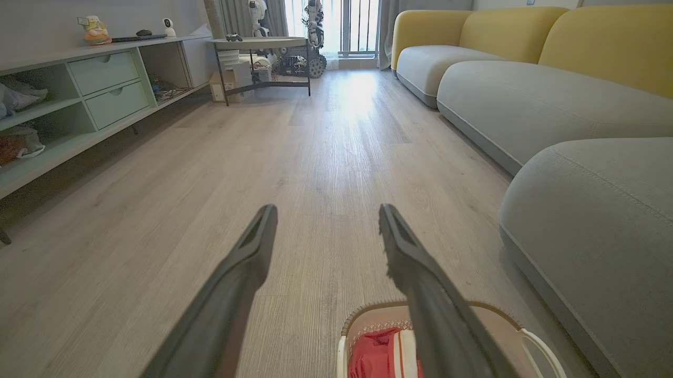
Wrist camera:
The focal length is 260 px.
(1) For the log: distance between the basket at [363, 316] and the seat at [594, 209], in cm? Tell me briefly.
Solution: Roughly 43.5 cm.
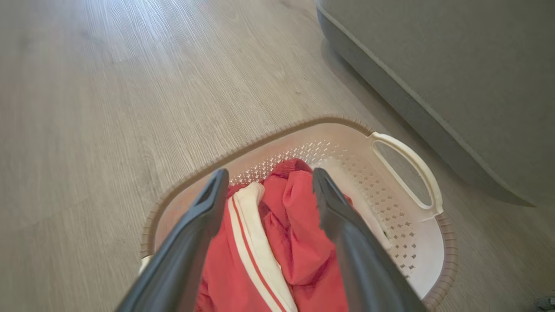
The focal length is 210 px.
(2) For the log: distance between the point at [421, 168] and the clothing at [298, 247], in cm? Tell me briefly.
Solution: Roughly 15.7 cm.
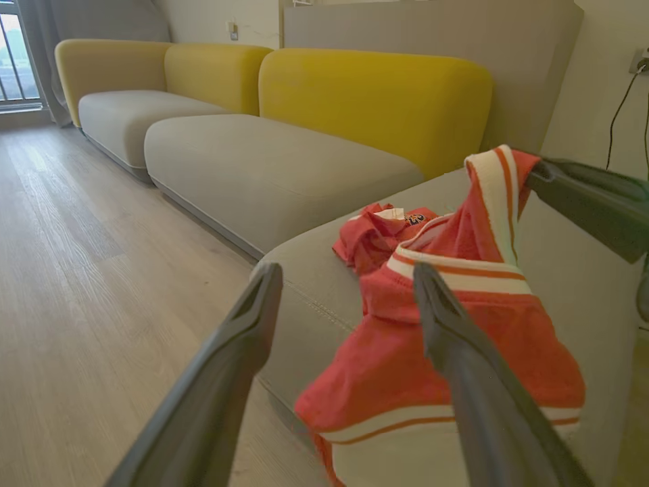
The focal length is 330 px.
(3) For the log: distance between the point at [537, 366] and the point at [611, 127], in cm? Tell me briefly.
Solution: Roughly 138.9 cm.
